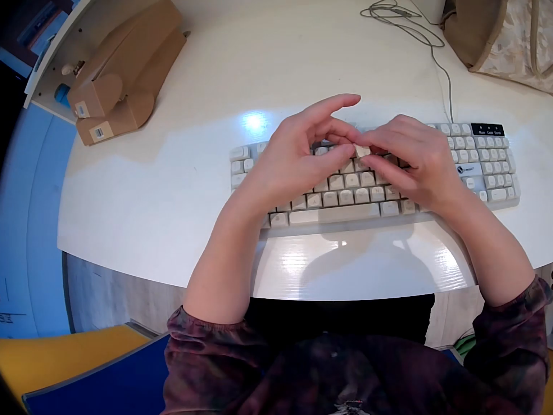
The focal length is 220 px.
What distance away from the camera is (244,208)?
199 mm

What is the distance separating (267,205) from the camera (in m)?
0.198

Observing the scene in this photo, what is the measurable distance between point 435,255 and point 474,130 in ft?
0.615

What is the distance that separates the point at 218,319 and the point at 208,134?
285 mm

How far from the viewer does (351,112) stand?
282 mm

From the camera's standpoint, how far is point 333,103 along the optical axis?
191mm

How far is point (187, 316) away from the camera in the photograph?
242 millimetres

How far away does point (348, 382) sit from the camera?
18.9 cm

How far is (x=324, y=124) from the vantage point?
20.7 centimetres

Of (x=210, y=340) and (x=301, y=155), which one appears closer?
(x=301, y=155)

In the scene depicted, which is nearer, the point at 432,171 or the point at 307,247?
the point at 432,171

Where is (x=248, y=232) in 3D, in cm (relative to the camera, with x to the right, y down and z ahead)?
(-2.7, 2.4, 21.5)

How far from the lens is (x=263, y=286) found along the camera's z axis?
279 millimetres

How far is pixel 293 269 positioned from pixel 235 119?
9.69 inches

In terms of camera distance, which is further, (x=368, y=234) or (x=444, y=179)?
(x=368, y=234)

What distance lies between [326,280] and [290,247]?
0.205 ft

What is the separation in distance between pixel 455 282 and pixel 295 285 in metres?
0.216

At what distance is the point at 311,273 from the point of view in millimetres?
265

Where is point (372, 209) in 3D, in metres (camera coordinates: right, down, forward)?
(0.108, 0.003, 0.234)

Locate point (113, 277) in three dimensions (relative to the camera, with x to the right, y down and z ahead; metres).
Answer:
(-1.345, 0.562, 1.377)

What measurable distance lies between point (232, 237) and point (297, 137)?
0.366ft
